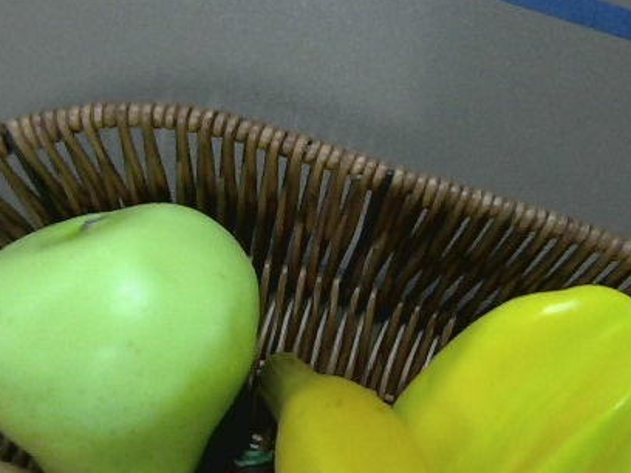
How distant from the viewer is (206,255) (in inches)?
6.97

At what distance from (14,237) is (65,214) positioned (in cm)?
1.7

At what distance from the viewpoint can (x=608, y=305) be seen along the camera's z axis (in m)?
0.173

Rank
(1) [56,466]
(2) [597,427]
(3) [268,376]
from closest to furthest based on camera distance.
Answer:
(2) [597,427]
(1) [56,466]
(3) [268,376]

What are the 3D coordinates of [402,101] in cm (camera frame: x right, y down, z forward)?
(2.9, -4.5, 23.6)

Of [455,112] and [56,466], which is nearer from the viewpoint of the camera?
[56,466]

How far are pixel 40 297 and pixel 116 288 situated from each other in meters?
0.017

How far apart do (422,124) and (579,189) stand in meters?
0.057

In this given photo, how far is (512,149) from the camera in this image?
236 millimetres

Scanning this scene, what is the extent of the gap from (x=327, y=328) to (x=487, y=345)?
63 millimetres

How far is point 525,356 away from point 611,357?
20 mm

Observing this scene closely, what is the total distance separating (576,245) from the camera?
0.630 ft

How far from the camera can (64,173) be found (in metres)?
0.203

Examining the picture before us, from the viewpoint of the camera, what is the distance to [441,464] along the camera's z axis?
0.562 ft

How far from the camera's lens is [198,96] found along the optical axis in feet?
0.777

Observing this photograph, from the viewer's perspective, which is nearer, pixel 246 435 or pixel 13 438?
pixel 13 438

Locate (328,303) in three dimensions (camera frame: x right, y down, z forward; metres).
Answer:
(0.004, 0.021, 0.227)

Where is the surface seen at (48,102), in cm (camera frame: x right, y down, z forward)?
(-8.7, -4.3, 23.7)

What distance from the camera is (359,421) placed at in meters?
0.164

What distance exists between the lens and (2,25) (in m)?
0.238

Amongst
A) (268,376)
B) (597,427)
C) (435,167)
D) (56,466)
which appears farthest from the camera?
(435,167)

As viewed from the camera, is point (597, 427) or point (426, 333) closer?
point (597, 427)

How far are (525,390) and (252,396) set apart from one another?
0.088 metres
